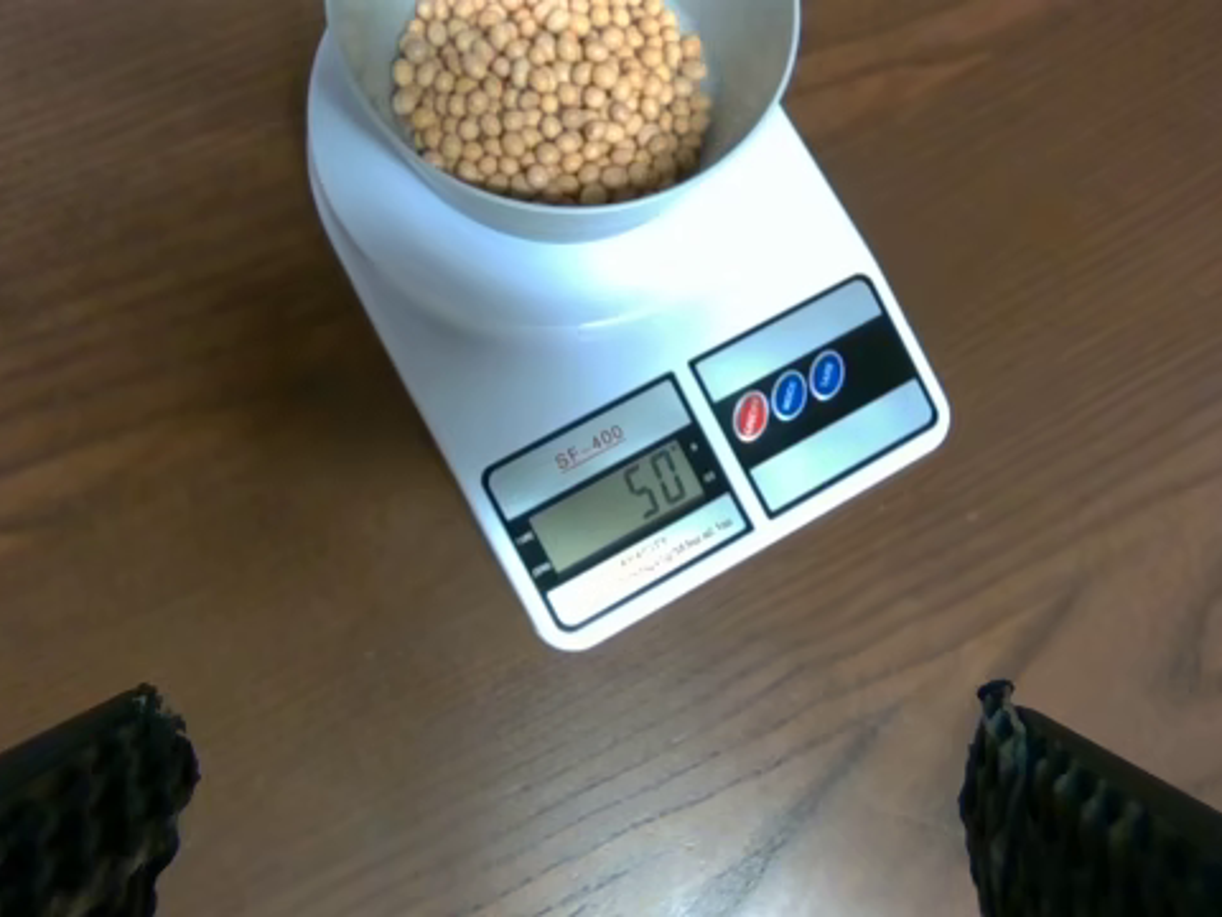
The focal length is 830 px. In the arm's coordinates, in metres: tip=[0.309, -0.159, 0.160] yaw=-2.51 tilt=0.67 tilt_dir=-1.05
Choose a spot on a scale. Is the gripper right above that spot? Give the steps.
Scale: at (670, 383)
Where the gripper would land: (532, 677)
Error right in the image: about 0.041 m
Error up in the image: about 0.089 m
Image right, in the arm's axes = (cos(yaw), sin(yaw)) = (cos(-2.51), sin(-2.51)) = (-0.807, -0.590)
Image up, in the arm's axes = (-sin(yaw), cos(yaw)) = (0.590, -0.807)
Move = error right * image right + error up * image up = 0.041 * (-0.807, -0.590) + 0.089 * (0.590, -0.807) = (0.019, -0.096) m
New position = tip + move = (0.309, -0.159) + (0.019, -0.096) = (0.328, -0.255) m
Distance to move = sqrt(0.019^2 + (-0.096)^2) = 0.098 m
Lined up (within 0.02 m)? 0.098 >= 0.02, so no
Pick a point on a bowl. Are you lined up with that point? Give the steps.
Bowl: at (762, 67)
Where the gripper would land: (532, 677)
Error right in the image: about 0.055 m
Error up in the image: about 0.162 m
Image right, in the arm's axes = (cos(yaw), sin(yaw)) = (cos(-2.51), sin(-2.51)) = (-0.807, -0.590)
Image up, in the arm's axes = (-sin(yaw), cos(yaw)) = (0.590, -0.807)
Move = error right * image right + error up * image up = 0.055 * (-0.807, -0.590) + 0.162 * (0.590, -0.807) = (0.051, -0.163) m
New position = tip + move = (0.309, -0.159) + (0.051, -0.163) = (0.360, -0.322) m
Distance to move = sqrt(0.051^2 + (-0.163)^2) = 0.171 m
Lined up (within 0.02 m)? 0.171 >= 0.02, so no
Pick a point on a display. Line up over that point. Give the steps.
Display: at (642, 495)
Where the gripper would land: (532, 677)
Error right in the image: about 0.032 m
Error up in the image: about 0.055 m
Image right, in the arm's axes = (cos(yaw), sin(yaw)) = (cos(-2.51), sin(-2.51)) = (-0.807, -0.590)
Image up, in the arm's axes = (-sin(yaw), cos(yaw)) = (0.590, -0.807)
Move = error right * image right + error up * image up = 0.032 * (-0.807, -0.590) + 0.055 * (0.590, -0.807) = (0.007, -0.063) m
New position = tip + move = (0.309, -0.159) + (0.007, -0.063) = (0.316, -0.222) m
Distance to move = sqrt(0.007^2 + (-0.063)^2) = 0.063 m
Already lined up (within 0.02 m)? 0.063 >= 0.02, so no
